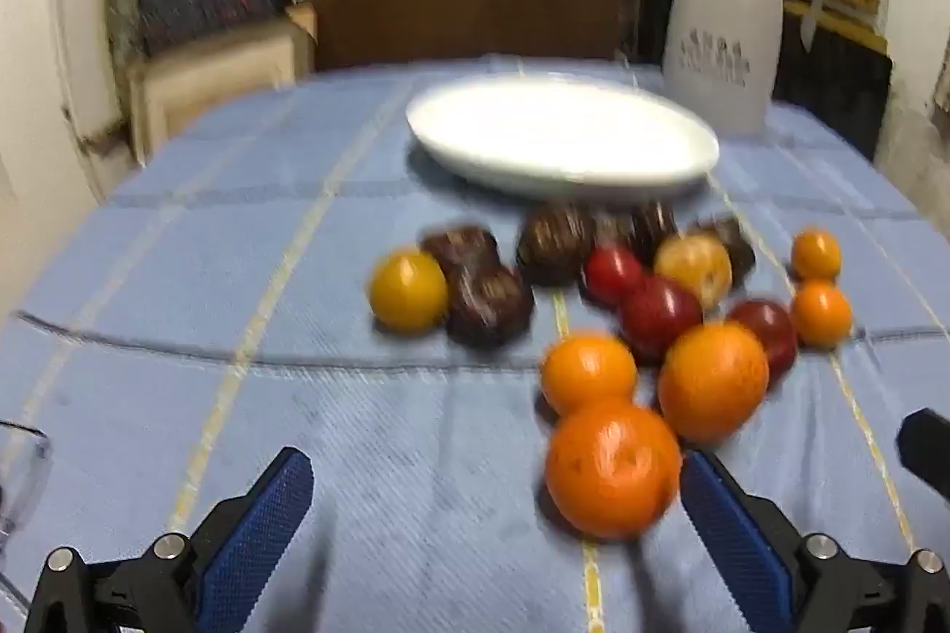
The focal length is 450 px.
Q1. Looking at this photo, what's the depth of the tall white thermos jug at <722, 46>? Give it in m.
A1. It's about 0.363 meters away.

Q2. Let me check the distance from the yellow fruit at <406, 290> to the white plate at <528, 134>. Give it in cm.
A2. They're about 24.9 centimeters apart.

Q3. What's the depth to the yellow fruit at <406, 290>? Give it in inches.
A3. Estimated at 7.5 inches.

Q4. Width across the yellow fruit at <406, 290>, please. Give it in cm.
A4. roughly 3.6 centimeters

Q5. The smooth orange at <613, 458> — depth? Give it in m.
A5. The depth is 0.128 meters.

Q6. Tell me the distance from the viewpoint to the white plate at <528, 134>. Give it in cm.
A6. 37.2 centimeters from the camera.

